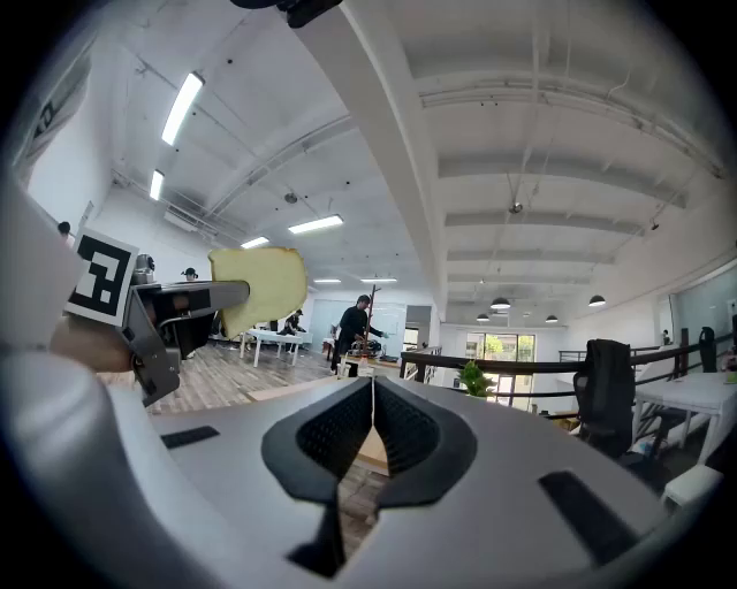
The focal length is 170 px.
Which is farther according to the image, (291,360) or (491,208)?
(291,360)

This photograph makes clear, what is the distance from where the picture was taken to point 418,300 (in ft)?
21.031

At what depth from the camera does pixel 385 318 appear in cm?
663.7

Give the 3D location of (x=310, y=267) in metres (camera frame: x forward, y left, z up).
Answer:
(7.484, 2.755, 1.134)

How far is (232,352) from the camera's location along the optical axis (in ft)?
12.333

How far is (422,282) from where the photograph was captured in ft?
21.416

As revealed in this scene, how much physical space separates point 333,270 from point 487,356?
7.529 meters

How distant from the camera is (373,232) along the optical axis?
4552 millimetres

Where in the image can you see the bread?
(259,289)

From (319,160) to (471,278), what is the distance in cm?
592.4

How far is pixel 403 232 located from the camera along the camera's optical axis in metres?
4.349

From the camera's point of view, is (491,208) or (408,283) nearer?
(491,208)

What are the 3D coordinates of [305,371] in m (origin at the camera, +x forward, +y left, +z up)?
(3.895, 1.619, -1.911)

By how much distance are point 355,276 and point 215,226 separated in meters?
5.304

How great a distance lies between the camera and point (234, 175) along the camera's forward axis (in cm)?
242.3

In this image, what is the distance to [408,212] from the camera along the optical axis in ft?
4.544

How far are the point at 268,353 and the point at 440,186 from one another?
20.463ft

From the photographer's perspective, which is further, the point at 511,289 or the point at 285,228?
the point at 511,289
